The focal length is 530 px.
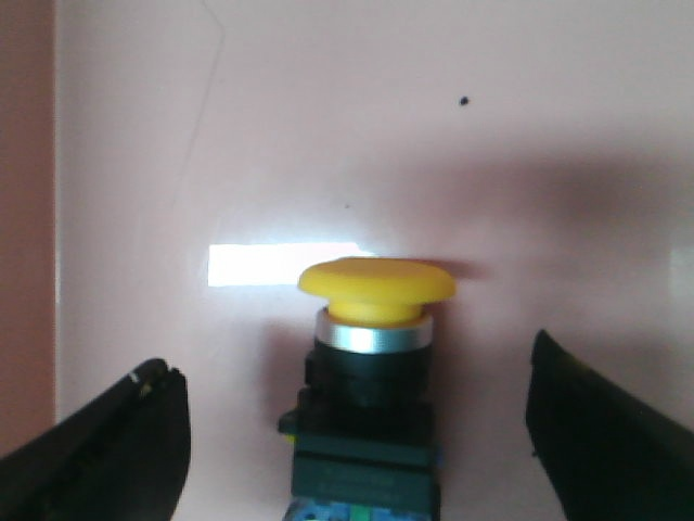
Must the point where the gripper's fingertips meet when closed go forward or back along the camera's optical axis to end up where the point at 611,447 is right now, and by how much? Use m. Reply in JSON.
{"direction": "back", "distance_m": 0.031}

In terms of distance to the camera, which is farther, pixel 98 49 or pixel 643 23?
pixel 98 49

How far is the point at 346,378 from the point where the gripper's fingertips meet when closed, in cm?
0.7

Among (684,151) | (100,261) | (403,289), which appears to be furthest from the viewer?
(100,261)

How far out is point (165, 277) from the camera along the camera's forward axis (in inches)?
6.41

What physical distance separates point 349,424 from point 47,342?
0.102 meters

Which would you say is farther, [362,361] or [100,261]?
[100,261]

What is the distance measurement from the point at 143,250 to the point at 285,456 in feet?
0.246

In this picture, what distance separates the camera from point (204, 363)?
16.1 centimetres

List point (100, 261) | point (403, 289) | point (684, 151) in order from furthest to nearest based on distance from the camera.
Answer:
point (100, 261) → point (684, 151) → point (403, 289)

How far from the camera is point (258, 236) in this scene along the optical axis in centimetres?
15.9

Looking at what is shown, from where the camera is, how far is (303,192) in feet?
0.514

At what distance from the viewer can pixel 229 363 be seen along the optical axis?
160 mm

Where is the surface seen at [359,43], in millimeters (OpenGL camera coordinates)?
(5, 59, -155)

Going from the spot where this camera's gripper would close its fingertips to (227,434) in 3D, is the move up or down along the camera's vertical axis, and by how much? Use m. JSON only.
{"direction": "down", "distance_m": 0.024}

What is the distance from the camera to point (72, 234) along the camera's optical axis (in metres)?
0.167

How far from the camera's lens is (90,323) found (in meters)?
0.166

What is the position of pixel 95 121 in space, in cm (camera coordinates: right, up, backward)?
(-7.6, 3.9, -16.6)

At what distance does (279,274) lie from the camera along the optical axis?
0.518 ft

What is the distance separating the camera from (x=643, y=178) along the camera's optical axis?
0.473 feet

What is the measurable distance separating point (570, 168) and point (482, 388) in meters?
0.065

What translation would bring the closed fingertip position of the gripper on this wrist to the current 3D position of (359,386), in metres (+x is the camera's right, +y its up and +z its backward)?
(0.001, 0.000, -0.007)

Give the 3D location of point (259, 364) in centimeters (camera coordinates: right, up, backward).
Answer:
(-2.5, -3.4, -15.9)

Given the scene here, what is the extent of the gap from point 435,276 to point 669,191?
2.78 inches

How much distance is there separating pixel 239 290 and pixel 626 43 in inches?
5.02

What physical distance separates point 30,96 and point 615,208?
169mm

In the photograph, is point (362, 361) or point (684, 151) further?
point (684, 151)
